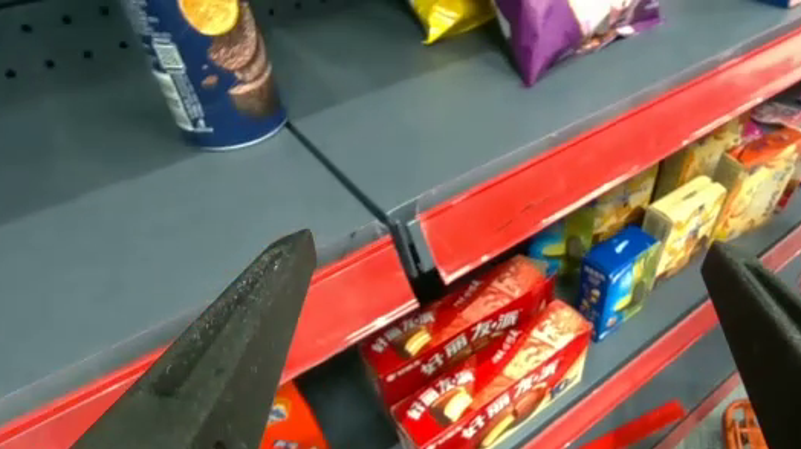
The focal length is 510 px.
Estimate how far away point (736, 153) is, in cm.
70.1
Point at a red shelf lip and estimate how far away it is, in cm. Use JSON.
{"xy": [480, 222], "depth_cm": 27.8}
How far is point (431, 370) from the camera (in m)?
0.585
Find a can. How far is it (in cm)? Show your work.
Pixel: (199, 32)
Opposite edges: (160, 83), (262, 41)
Size in the image = √((262 - 160)² + (83 - 41)²) = 110 px
Physical size ≈ 5.9 cm
Depth = focal length × physical size / size in the image = 510 × 5.9 / 110 = 27.4 cm
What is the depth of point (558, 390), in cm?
62.6
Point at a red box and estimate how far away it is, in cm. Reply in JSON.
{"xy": [494, 390], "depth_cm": 52.5}
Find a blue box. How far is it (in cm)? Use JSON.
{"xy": [619, 260], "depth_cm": 61.5}
